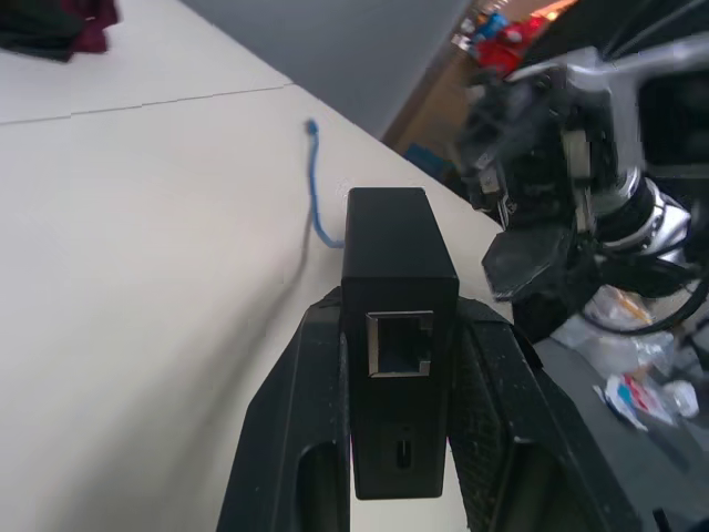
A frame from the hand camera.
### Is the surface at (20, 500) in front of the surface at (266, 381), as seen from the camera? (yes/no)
No

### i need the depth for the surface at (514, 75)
Roughly 0.169m

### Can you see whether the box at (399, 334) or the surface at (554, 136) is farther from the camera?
The surface at (554, 136)

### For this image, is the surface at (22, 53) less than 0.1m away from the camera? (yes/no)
No

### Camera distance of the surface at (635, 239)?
Roughly 0.267m

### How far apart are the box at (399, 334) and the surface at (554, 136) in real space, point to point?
Roughly 0.126m

